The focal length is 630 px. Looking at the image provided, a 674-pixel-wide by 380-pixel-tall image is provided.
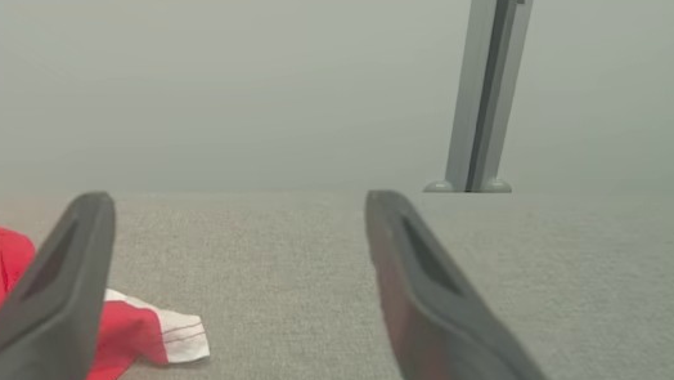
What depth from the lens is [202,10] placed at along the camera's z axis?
27.97 inches

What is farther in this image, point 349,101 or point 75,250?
point 349,101

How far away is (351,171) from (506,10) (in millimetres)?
263

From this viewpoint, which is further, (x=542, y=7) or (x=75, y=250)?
(x=542, y=7)

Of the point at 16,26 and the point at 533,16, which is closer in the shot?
the point at 16,26

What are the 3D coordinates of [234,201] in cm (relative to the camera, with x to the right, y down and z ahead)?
(-7.8, 0.9, 47.5)

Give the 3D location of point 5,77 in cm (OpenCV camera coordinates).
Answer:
(-40.2, -13.6, 71.9)

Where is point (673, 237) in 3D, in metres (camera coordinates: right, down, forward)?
(0.225, 0.032, 0.457)

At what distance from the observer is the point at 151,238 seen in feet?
1.335

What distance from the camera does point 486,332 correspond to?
7.9cm

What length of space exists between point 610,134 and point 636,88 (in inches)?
2.50

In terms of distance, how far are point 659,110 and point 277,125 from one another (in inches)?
18.45

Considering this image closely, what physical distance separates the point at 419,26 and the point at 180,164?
1.106 ft

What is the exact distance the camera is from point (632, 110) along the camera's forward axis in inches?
32.40

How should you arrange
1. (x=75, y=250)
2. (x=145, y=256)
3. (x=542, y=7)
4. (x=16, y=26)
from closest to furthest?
(x=75, y=250) < (x=145, y=256) < (x=16, y=26) < (x=542, y=7)

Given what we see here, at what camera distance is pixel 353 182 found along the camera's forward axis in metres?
0.823

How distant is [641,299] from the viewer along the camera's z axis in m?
0.376

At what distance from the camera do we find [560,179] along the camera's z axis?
33.85 inches

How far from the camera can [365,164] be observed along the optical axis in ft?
2.681

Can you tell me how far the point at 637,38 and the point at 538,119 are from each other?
142mm

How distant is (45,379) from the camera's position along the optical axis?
0.070 meters

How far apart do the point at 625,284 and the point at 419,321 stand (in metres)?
0.346

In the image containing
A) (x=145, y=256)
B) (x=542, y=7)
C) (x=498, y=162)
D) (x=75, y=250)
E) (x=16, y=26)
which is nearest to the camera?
(x=75, y=250)
